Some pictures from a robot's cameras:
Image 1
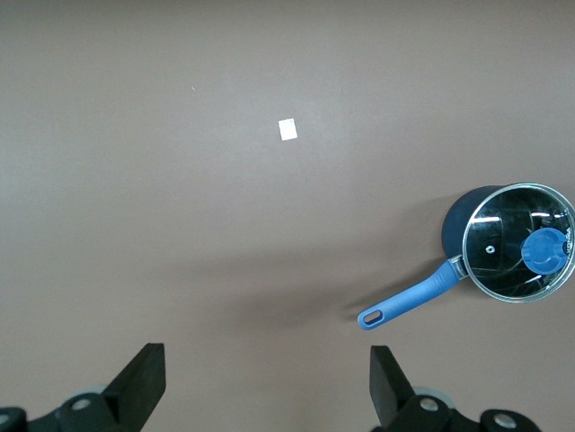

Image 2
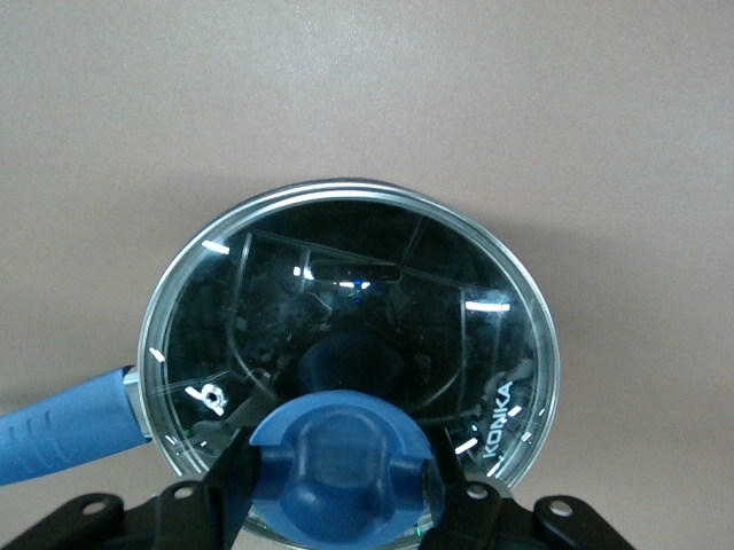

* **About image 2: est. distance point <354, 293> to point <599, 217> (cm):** 16
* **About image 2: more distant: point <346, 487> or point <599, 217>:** point <599, 217>
